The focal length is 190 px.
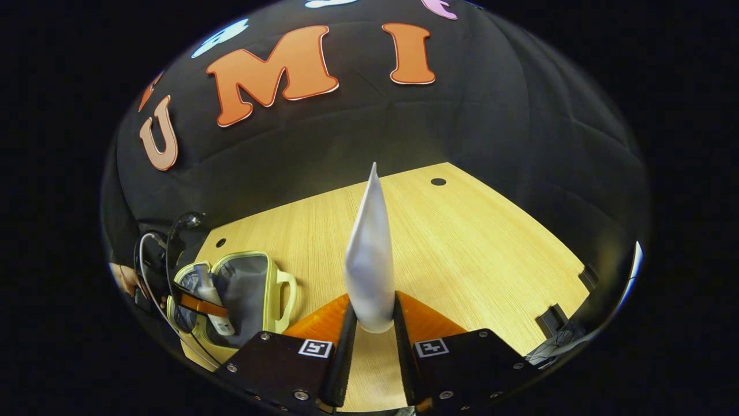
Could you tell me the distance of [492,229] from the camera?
1.309 ft

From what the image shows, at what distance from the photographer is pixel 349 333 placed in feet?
0.285

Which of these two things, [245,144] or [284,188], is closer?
[245,144]

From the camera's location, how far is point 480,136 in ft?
2.049

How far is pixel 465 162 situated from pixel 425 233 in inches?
20.87

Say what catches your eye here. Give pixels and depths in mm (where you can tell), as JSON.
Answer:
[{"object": "pump bottle", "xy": [211, 300]}, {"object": "white tube", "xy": [369, 266], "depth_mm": 93}, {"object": "black cloth wall", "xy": [405, 127], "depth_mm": 565}, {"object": "wooden table", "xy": [473, 253], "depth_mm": 357}]

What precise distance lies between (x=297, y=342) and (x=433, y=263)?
0.344 m

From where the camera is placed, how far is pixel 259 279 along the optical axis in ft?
1.215

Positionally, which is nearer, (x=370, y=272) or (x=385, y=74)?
(x=370, y=272)

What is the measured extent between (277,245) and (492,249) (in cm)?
57.0

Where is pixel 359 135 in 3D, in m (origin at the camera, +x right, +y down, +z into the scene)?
(-0.033, -0.279, 0.544)

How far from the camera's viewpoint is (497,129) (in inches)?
22.13

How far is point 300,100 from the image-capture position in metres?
0.398

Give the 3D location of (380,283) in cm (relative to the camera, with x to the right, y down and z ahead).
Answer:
(0.5, 4.5, 9.8)

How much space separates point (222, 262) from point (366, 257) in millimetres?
502

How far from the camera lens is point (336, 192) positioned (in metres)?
0.681

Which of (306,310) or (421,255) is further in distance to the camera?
(421,255)

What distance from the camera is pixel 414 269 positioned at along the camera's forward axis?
357mm
